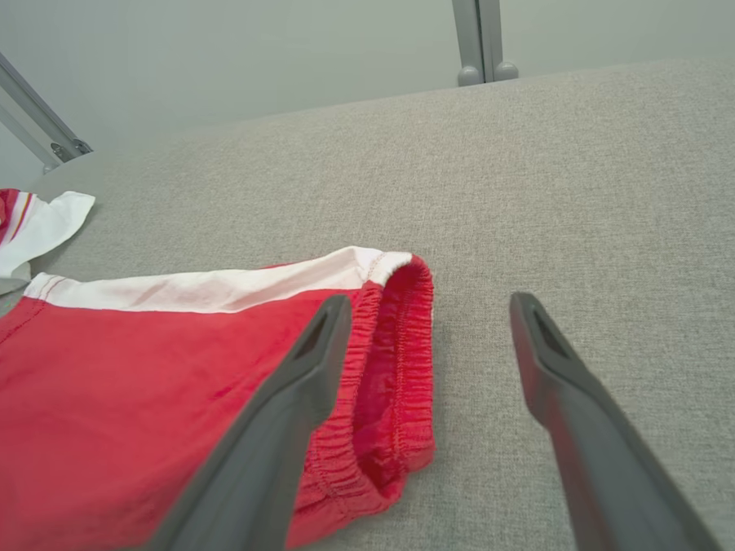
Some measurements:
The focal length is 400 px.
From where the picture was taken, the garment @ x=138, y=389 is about 24 cm away.
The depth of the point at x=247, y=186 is 37 cm.
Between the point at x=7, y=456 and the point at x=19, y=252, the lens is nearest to the point at x=7, y=456.
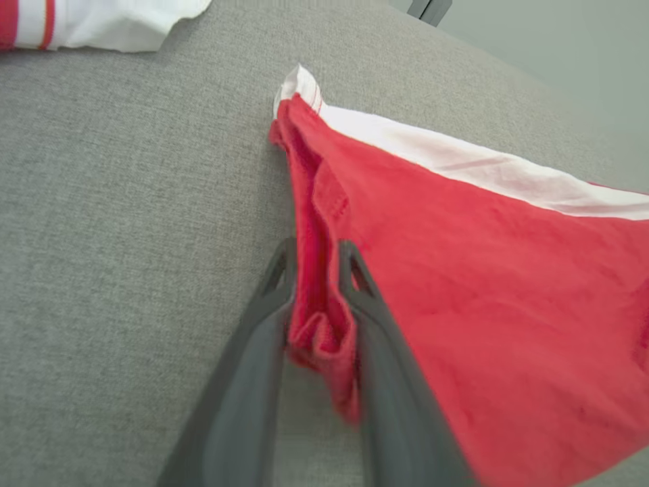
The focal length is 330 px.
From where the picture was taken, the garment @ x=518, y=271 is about 18 cm away.
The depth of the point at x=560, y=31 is 68 cm.
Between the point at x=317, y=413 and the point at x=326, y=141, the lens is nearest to the point at x=317, y=413.
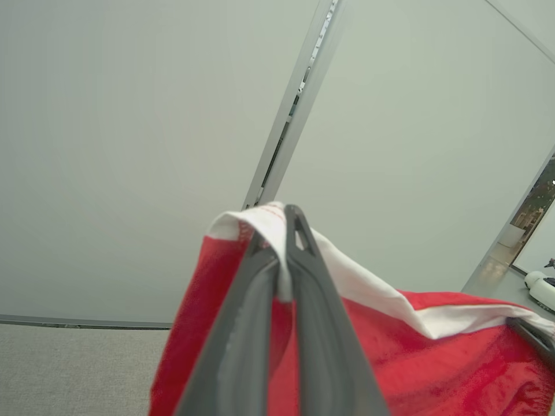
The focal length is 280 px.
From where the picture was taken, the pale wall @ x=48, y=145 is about 54 cm away.
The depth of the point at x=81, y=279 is 69 cm.
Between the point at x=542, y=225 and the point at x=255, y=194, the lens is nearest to the point at x=255, y=194.
